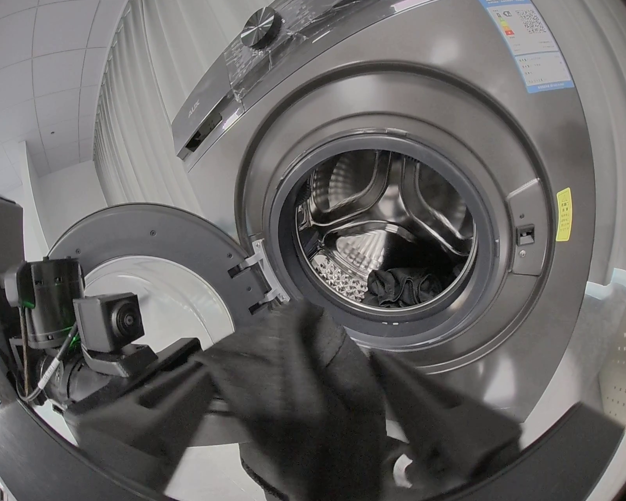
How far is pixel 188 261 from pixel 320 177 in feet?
1.394

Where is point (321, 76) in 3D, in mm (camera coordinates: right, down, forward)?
(13, -190, 179)

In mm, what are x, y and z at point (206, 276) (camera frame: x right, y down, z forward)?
(-170, 44, 301)

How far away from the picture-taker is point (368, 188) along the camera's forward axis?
1.628ft

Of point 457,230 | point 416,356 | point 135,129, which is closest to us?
point 416,356

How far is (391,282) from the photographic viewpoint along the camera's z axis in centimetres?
42.4

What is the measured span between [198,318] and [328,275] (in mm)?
391

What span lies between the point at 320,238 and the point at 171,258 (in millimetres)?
445

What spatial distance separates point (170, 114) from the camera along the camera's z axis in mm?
833

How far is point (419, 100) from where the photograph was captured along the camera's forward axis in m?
0.160

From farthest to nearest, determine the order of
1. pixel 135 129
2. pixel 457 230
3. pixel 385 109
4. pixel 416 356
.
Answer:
pixel 135 129 → pixel 457 230 → pixel 416 356 → pixel 385 109

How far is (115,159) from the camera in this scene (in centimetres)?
155.6

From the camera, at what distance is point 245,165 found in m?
0.286

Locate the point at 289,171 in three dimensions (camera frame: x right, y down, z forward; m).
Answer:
(-0.031, -0.106, 0.259)

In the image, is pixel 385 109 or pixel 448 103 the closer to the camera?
pixel 448 103

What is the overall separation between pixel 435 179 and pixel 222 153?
1.512 ft

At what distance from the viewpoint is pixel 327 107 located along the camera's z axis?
204mm

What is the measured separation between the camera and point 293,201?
0.316m

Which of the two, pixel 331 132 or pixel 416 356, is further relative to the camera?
pixel 416 356

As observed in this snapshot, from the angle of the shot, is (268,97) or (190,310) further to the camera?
(190,310)

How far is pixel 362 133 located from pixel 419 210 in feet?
1.101

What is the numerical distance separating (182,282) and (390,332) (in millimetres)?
349

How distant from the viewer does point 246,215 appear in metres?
0.341
